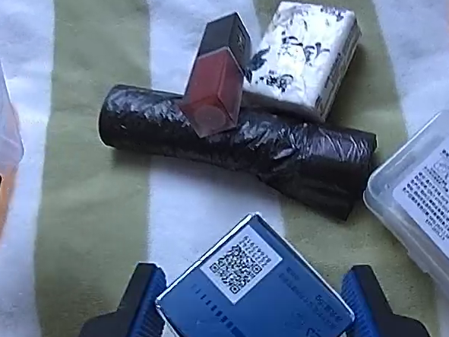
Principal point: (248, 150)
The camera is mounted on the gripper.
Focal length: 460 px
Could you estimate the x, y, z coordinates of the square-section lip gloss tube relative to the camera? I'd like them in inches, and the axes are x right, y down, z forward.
(-0.6, -1.5, 8.6)
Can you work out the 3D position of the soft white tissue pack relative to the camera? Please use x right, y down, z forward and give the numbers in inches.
(1.2, -2.0, 9.1)
